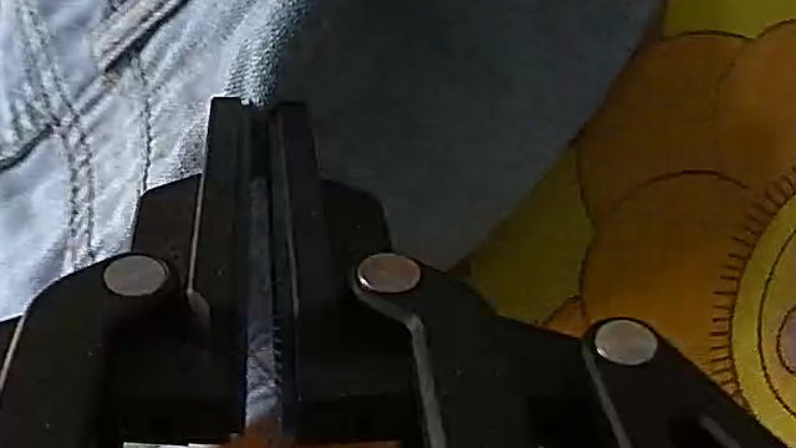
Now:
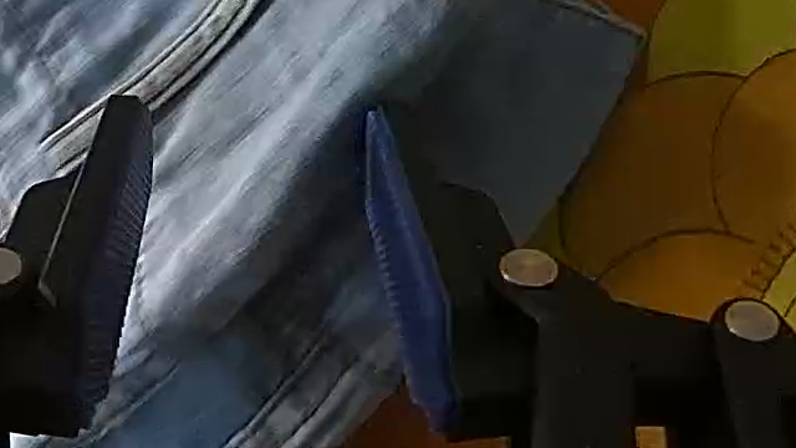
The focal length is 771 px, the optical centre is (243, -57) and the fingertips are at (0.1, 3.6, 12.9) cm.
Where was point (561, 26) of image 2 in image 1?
out of view
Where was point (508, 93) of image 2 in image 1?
[535, 30]
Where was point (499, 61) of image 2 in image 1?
out of view
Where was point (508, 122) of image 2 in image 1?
[533, 55]
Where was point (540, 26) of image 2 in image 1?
out of view
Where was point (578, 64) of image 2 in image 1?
[603, 12]
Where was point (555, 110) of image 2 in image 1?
[582, 48]
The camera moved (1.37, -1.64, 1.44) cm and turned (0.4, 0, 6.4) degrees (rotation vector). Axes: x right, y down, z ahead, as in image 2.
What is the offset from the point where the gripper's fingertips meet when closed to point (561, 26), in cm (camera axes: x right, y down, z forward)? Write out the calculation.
Same point in image 1: out of view, so can't triangulate
Depth ≈ 13.6 cm
Right of the camera ≈ 6.0 cm
Down from the camera ≈ 1.6 cm
From the fingertips = (right, down, depth) - fingertips = (6.0, 1.6, 13.6) - (0.1, 3.6, 12.9) = (5.9, -2.0, 0.7) cm
Between the fingers? no
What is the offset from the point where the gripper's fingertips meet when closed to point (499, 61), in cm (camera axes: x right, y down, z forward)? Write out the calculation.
Same point in image 1: out of view, so can't triangulate
Depth ≈ 13.8 cm
Right of the camera ≈ 4.8 cm
Down from the camera ≈ 2.2 cm
From the fingertips = (right, down, depth) - fingertips = (4.8, 2.2, 13.8) - (0.1, 3.6, 12.9) = (4.7, -1.4, 0.9) cm
Between the fingers? maybe
